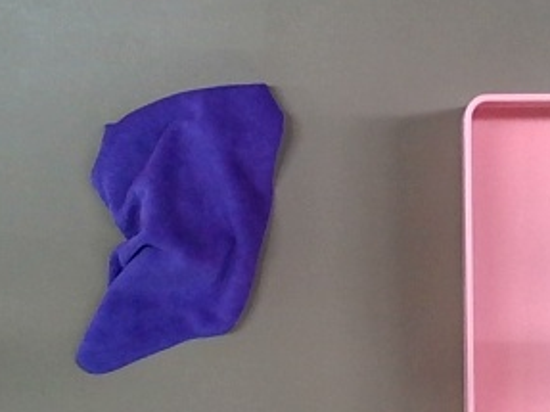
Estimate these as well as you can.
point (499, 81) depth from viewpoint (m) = 0.551
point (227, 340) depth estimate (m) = 0.614
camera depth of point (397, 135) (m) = 0.569
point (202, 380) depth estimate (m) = 0.622
